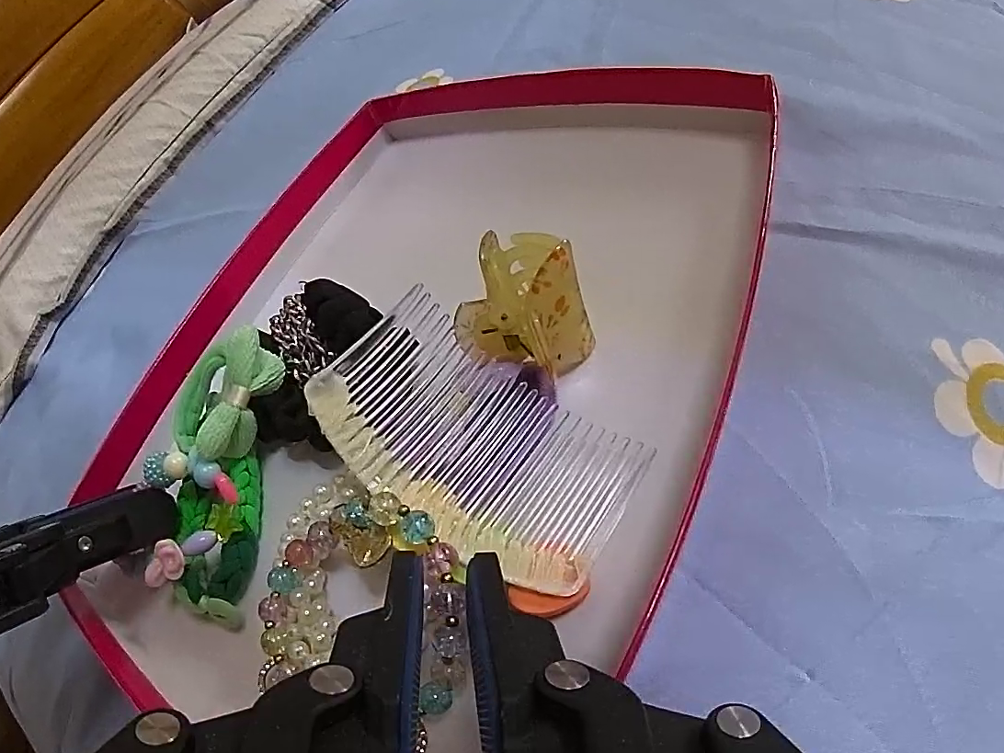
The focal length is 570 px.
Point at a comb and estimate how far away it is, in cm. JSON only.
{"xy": [438, 424], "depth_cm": 14.7}
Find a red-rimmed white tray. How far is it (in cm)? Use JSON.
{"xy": [647, 166], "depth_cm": 19.4}
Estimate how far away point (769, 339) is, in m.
0.140
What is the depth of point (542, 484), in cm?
14.7
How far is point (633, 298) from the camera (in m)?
0.167
